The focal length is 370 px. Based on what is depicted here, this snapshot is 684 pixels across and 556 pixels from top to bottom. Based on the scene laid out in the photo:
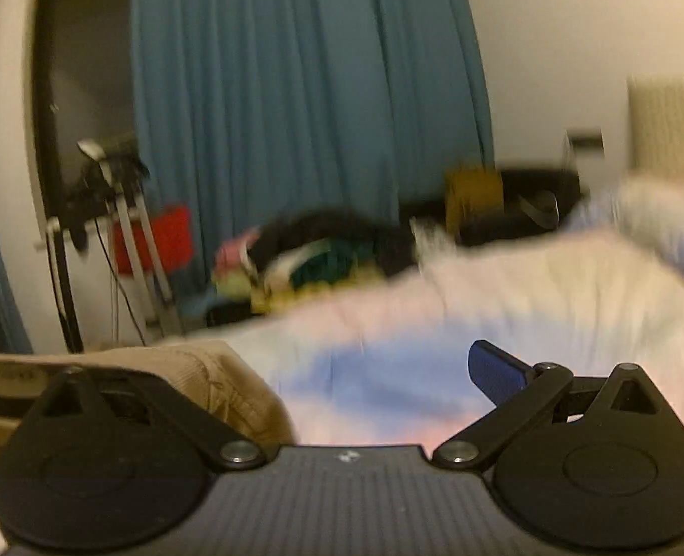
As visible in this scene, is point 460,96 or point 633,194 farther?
point 460,96

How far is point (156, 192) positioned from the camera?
1380mm

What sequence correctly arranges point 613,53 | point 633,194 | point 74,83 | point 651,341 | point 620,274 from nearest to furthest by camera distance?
point 651,341, point 620,274, point 633,194, point 613,53, point 74,83

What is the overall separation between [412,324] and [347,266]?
0.73 metres

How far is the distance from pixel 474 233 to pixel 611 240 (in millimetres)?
493

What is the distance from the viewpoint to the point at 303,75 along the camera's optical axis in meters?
1.48

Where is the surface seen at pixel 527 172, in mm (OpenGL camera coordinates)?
(826, 462, -1470)

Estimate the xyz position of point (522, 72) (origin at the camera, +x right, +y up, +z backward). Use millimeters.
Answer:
(889, 1005, -1479)

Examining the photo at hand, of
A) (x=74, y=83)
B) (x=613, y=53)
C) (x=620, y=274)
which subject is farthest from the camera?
(x=74, y=83)

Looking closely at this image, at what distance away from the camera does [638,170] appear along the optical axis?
1.06 m

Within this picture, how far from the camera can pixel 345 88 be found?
1506 millimetres

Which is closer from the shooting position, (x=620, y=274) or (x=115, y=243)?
(x=620, y=274)

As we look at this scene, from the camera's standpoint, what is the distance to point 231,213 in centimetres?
154.1

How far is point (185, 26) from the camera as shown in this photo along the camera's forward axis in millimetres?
1253

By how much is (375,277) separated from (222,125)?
0.90m

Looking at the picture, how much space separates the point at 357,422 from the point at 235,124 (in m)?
1.43

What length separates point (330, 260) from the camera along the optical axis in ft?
4.04

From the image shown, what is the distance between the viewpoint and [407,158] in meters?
1.72

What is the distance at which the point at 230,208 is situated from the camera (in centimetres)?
153.4

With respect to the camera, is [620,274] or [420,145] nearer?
[620,274]

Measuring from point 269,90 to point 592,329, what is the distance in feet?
4.98

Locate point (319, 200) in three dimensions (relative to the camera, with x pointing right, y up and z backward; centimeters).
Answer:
(-10.1, 34.5, -163.1)

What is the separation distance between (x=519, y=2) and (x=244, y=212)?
1682 mm
